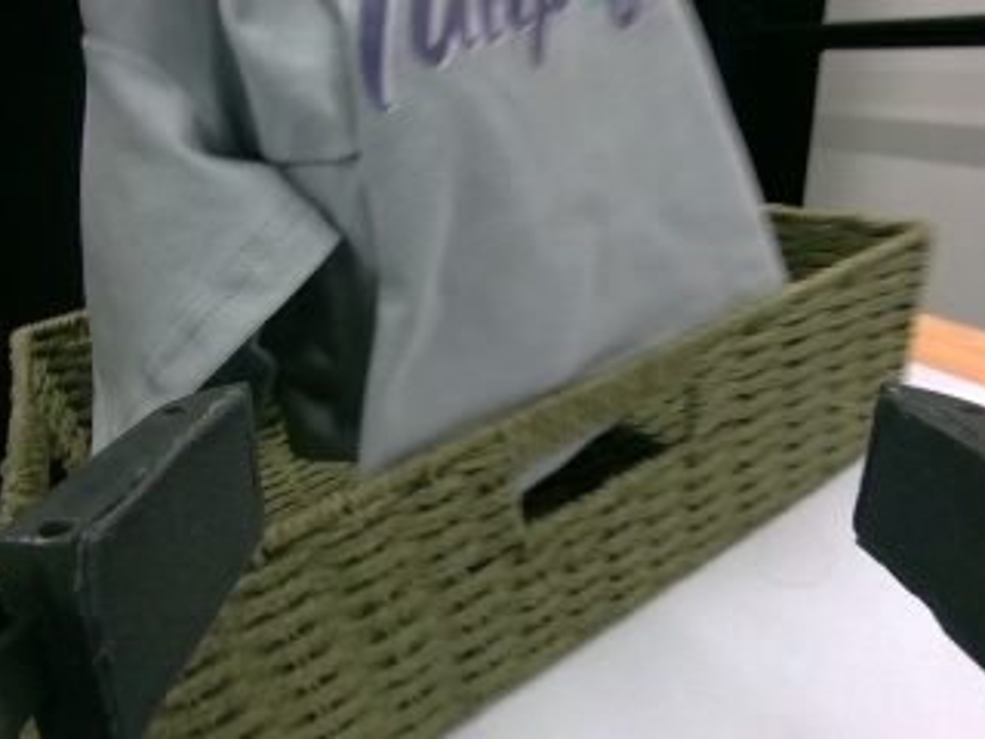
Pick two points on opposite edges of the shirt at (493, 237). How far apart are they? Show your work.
Physical span ≈ 23.3 cm
Edges: (84, 237), (774, 237)
Apparent span = 774 − 84 = 690 px
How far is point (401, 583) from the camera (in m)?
0.208
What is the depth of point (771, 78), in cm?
131.8
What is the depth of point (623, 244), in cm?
22.5
